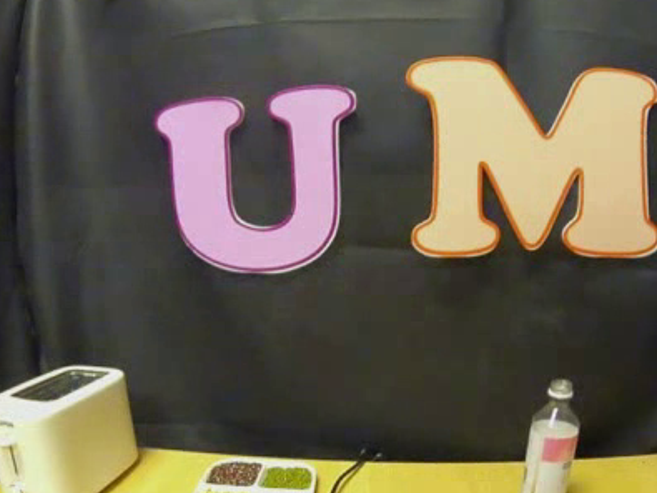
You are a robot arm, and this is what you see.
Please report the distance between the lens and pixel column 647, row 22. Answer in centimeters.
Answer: 62cm.
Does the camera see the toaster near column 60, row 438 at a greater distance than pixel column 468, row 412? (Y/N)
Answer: N.
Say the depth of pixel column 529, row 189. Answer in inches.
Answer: 26in.
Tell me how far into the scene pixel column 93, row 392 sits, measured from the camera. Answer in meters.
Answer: 0.61m.
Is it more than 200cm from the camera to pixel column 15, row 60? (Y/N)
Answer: N.
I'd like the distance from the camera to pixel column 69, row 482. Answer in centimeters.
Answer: 53cm.
